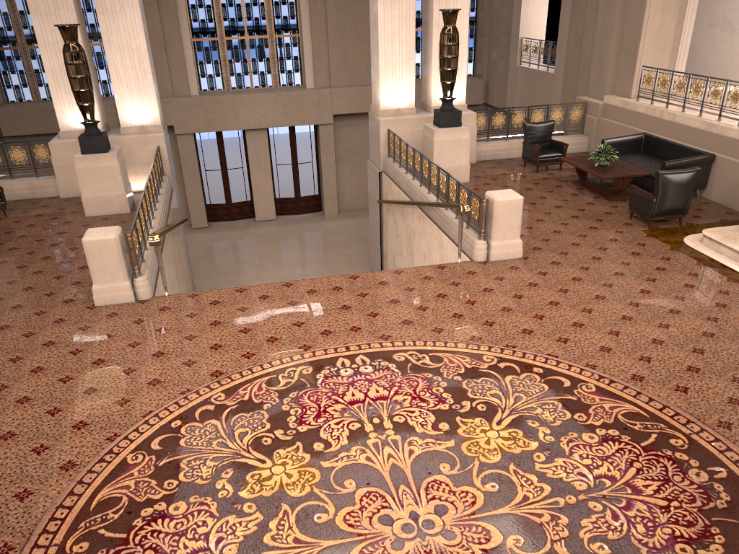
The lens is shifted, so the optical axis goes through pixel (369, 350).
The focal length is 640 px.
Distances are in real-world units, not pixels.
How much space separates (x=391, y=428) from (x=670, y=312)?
363 centimetres

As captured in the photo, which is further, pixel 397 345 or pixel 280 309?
pixel 280 309

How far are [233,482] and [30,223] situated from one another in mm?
7700

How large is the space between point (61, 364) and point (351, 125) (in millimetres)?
14759

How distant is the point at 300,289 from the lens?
764cm

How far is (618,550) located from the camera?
4010 mm

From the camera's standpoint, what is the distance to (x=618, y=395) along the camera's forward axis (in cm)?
551

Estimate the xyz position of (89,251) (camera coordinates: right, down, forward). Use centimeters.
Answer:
(-312, -110, 710)

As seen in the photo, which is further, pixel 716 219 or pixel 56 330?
pixel 716 219

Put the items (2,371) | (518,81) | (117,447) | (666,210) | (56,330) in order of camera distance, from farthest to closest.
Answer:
1. (518,81)
2. (666,210)
3. (56,330)
4. (2,371)
5. (117,447)

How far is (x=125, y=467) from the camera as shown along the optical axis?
16.0 ft

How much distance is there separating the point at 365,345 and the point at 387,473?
197 cm

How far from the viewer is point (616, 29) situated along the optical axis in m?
12.5

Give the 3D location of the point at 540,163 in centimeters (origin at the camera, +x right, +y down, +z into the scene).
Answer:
(319, -348, 1187)

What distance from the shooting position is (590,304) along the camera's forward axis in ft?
23.2

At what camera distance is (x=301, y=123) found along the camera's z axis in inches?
712

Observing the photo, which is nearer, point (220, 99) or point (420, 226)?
point (420, 226)

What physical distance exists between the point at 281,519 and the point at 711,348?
4470 millimetres

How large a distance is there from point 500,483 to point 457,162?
8.07 m

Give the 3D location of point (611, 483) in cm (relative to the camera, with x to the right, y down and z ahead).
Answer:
(173, 96, 455)

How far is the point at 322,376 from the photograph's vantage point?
19.4 feet

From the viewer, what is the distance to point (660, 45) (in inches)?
475

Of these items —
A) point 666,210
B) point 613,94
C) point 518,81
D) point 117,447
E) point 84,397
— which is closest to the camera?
point 117,447
